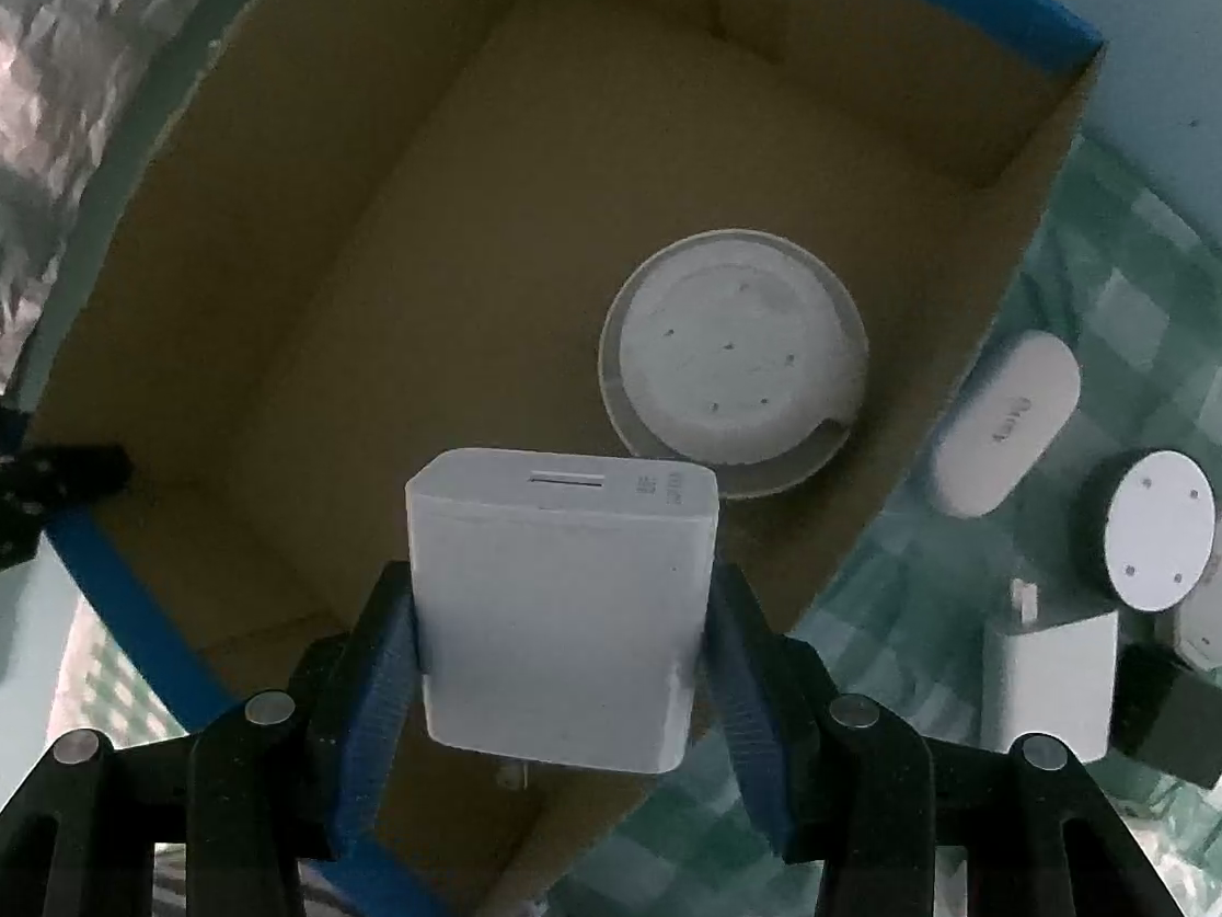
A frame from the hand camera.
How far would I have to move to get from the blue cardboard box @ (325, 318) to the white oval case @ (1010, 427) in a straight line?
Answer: roughly 27.3 centimetres
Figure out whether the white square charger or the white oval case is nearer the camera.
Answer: the white square charger
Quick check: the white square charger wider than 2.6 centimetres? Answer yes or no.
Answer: yes
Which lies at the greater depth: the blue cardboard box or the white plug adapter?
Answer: the blue cardboard box
